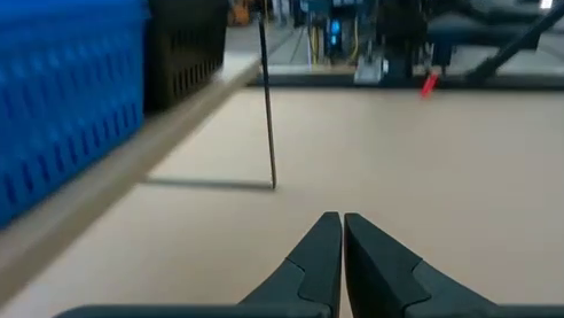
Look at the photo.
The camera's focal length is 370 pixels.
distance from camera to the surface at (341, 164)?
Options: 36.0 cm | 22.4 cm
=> 36.0 cm
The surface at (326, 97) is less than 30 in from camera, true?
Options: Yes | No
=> Yes
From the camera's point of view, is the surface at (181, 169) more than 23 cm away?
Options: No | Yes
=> Yes
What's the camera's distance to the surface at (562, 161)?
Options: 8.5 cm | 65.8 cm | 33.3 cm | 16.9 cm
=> 33.3 cm
